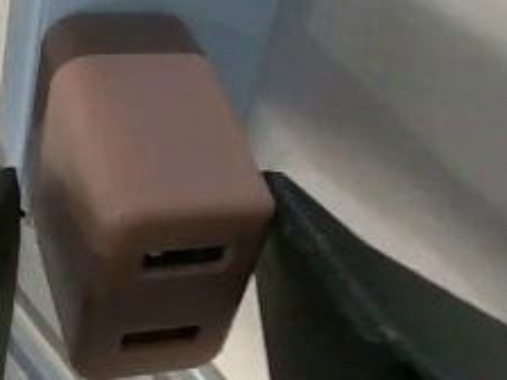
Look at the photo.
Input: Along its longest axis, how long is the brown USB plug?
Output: Estimated 5.7 centimeters.
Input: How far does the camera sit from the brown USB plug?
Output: Estimated at 11.7 centimeters.
